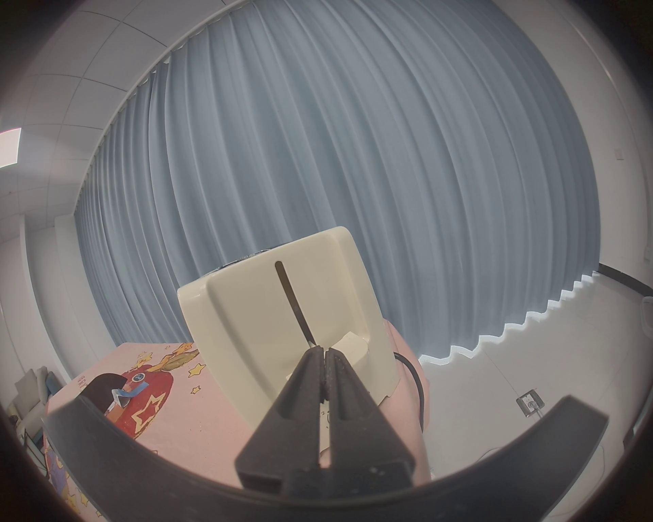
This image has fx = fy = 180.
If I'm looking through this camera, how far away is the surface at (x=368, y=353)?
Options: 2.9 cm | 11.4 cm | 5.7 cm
11.4 cm
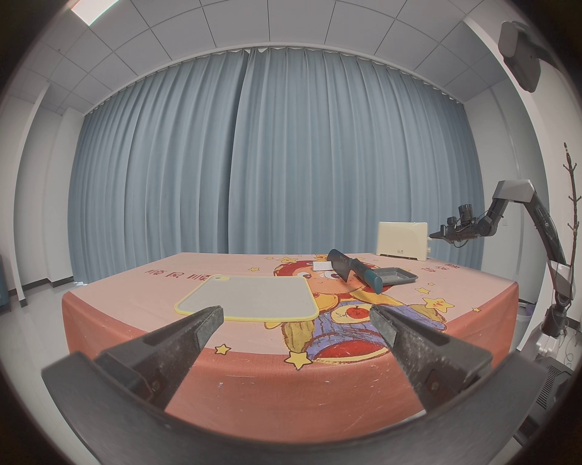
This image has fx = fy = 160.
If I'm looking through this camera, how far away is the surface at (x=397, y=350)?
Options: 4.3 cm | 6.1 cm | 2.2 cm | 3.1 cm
6.1 cm
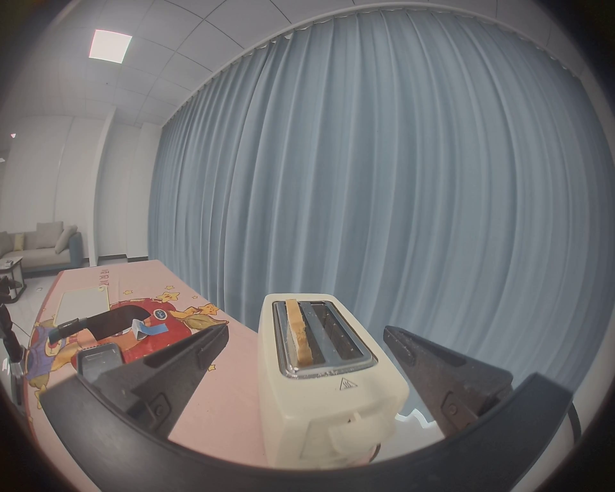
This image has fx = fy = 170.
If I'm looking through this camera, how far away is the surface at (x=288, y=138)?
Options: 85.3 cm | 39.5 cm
85.3 cm
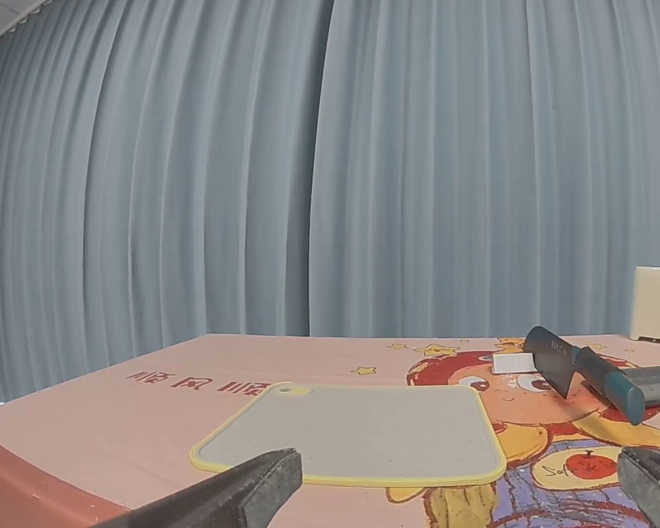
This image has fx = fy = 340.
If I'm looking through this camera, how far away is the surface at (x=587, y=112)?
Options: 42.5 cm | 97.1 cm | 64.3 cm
97.1 cm
